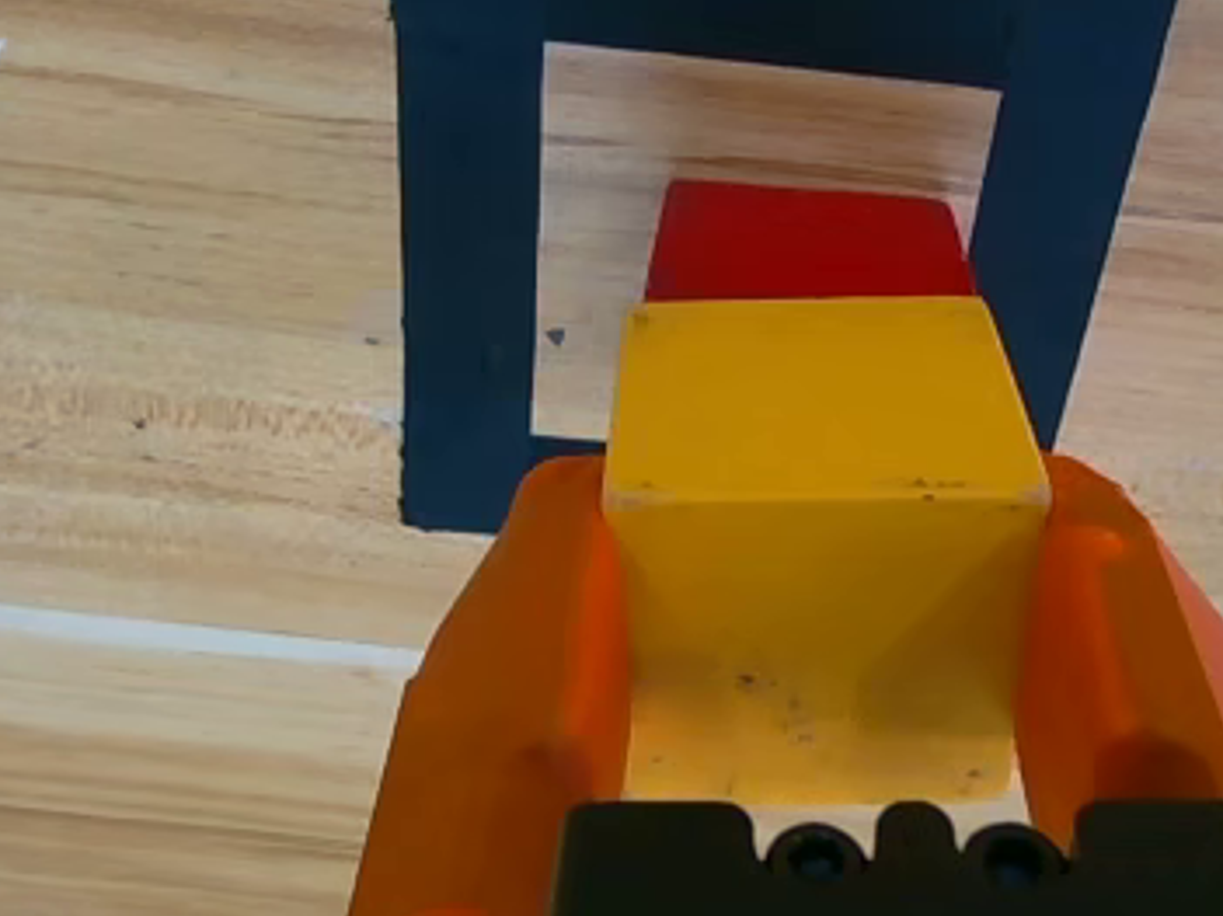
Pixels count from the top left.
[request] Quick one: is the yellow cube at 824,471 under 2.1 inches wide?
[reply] Yes
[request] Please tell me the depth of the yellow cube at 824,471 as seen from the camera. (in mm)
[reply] 129 millimetres
